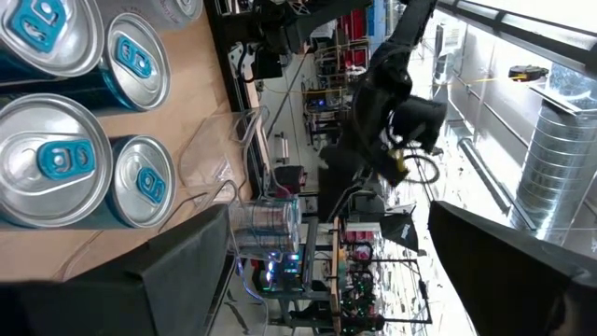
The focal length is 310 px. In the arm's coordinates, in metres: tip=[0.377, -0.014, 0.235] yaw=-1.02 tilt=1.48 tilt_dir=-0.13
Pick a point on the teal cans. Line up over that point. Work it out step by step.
Teal cans: at (56, 168)
Going straight down, the gripper lands at: (70, 231)
Gap right in the picture ≈ -0.016 m
Gap up in the picture ≈ 0.019 m
Picture right, in the arm's axes = (cos(yaw), sin(yaw)) = (cos(-1.02), sin(-1.02)) = (0.523, -0.852)
Picture up, in the arm's axes = (-sin(yaw), cos(yaw)) = (0.852, 0.523)
Move = gap right × picture right + gap up × picture up = -0.016 × (0.523, -0.852) + 0.019 × (0.852, 0.523) = (0.008, 0.024) m
Goal = tip + move = (0.377, -0.014) + (0.008, 0.024) = (0.385, 0.010) m
Length of the move = √(0.008² + 0.024²) = 0.025 m
Lined up already (within 0.02 m)? 0.025 ≥ 0.02, so no
